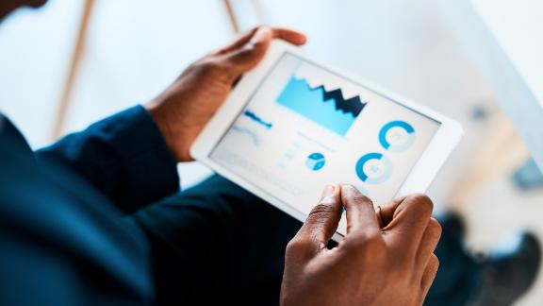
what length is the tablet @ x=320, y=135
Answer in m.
0.223 m
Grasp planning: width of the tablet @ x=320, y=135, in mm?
153 mm
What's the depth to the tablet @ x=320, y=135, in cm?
70.1 cm
